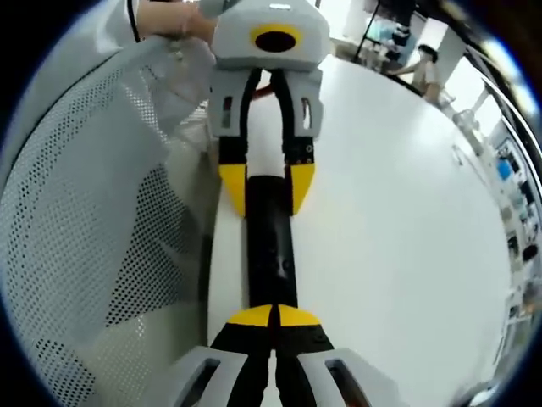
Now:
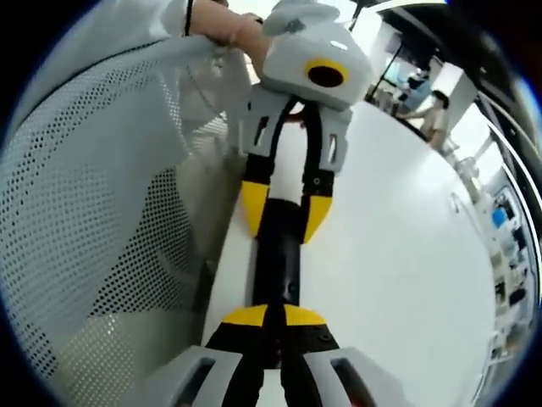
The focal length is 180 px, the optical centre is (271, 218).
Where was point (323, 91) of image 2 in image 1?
[280, 56]
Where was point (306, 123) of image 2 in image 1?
[276, 93]
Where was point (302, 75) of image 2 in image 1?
[251, 46]
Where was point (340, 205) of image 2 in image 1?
[329, 170]
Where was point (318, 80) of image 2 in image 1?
[269, 47]
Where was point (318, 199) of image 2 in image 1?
[300, 168]
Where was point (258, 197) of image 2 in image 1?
[238, 178]
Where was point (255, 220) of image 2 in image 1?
[238, 201]
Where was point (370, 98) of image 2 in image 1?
[355, 59]
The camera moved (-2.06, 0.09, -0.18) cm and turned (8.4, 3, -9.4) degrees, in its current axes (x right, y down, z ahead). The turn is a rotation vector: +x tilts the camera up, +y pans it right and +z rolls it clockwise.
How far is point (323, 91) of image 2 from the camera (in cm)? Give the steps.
In image 1: (280, 56)
Lens distortion: too large to triangulate
Depth ≈ 9.9 cm
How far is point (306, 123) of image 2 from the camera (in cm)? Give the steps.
In image 1: (276, 93)
Lens distortion: too large to triangulate
Depth ≈ 15.1 cm
